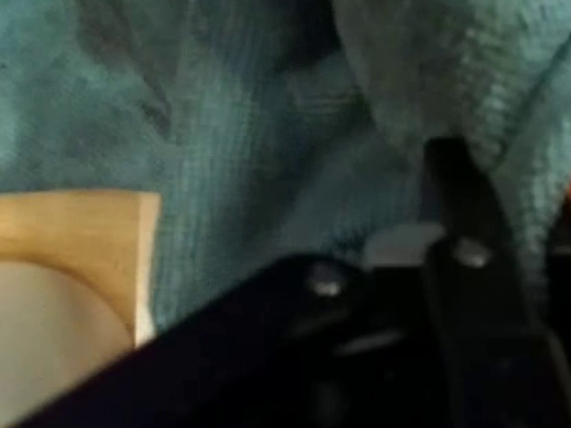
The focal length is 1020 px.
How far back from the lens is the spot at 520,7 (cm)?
14.6
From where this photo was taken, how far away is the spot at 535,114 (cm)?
14.6
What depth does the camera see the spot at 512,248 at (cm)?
13.0
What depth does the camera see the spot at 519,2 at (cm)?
14.6
